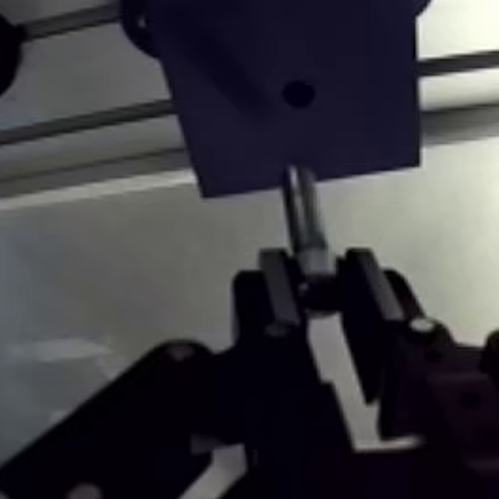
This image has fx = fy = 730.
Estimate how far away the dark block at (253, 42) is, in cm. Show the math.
Physical size: about 7.5 cm
Edges: (155, 57), (416, 18)
Apparent size = sqrt((416 - 155)^2 + (57 - 18)^2) = 264 px
Depth = focal length * physical size / apparent size = 730 * 7.5 / 264 = 20.7 cm
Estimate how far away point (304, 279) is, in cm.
17.2
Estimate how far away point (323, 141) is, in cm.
22.7
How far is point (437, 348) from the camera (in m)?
0.128
